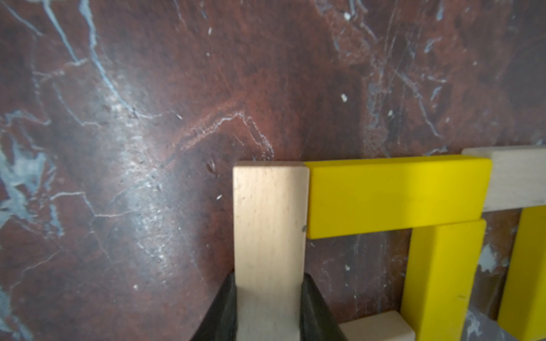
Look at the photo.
Looking at this photo, what's the depth of the pale wood building block located at (270, 185), in millimetres?
Answer: 75
How much is the width of the yellow block located at (376, 194), in millimetres?
Answer: 31
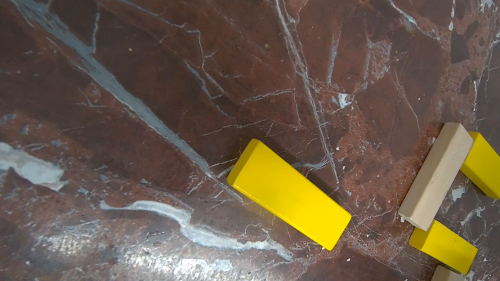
Looking at this photo, what's the depth of the yellow bar located at (436, 241), in millimetres?
Answer: 227
How much is the width of the yellow building block located at (263, 177), in millimetres?
Answer: 29
